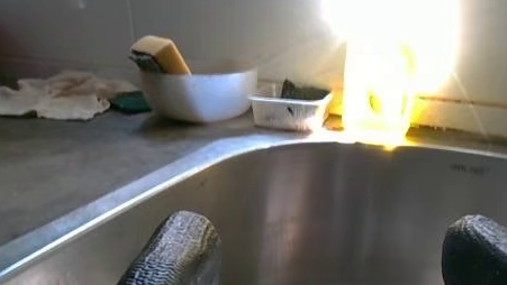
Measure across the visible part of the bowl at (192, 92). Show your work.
Actual size ≈ 12.1 cm
Edge pixels: (143, 92), (254, 92)
Apparent size = 254 − 143 = 111 px
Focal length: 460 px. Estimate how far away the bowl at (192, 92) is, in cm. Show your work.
Depth = focal length × actual size / apparent size = 460 × 12.1 / 111 = 50.1 cm
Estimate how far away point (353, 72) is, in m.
0.455
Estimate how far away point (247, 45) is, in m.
0.556
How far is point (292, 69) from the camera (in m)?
0.542
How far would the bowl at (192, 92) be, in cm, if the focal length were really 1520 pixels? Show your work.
Depth = focal length × actual size / apparent size = 1520 × 12.1 / 111 = 165.7 cm
